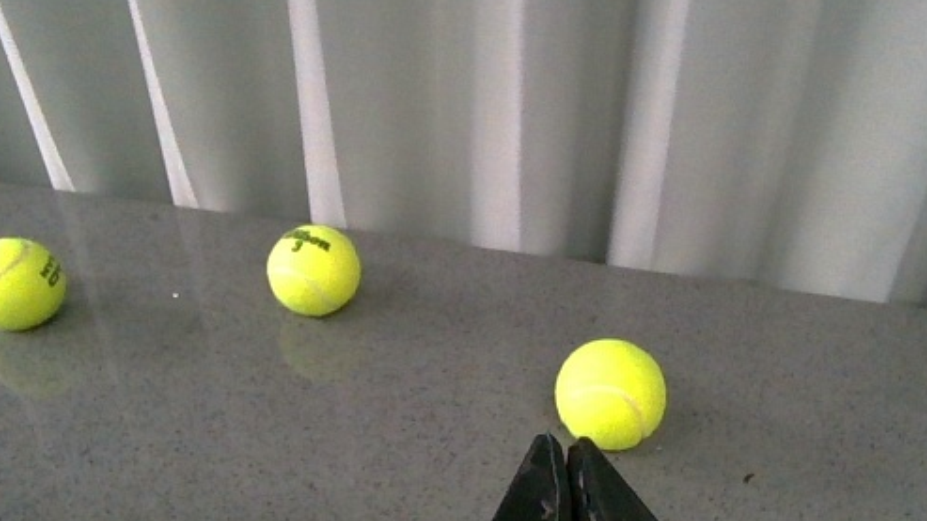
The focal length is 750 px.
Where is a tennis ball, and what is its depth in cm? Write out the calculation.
Pixel: (608, 384)
Opposite edges: (561, 368), (660, 418)
Apparent span = √((660 - 561)² + (418 - 368)²) = 111 px
Actual span ≈ 6.6 cm
Distance from the camera = focal length · actual span / apparent span = 750 · 6.6 / 111 = 44.6 cm
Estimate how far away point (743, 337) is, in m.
0.579
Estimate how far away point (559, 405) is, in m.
0.464
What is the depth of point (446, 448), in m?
0.470
